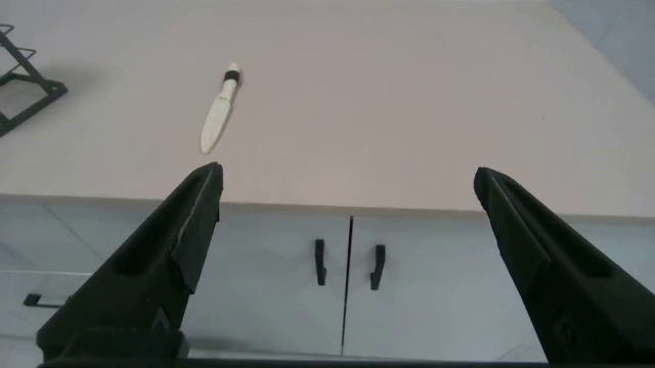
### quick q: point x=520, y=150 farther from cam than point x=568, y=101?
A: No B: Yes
A: No

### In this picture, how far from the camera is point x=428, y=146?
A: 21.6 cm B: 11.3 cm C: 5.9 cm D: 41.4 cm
D: 41.4 cm

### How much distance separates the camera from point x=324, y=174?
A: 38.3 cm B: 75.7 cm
A: 38.3 cm

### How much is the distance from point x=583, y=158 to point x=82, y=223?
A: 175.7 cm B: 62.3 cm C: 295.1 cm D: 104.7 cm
B: 62.3 cm

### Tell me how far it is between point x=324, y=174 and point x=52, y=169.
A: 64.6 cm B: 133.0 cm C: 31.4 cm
C: 31.4 cm

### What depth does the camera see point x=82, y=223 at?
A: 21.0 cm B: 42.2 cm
B: 42.2 cm

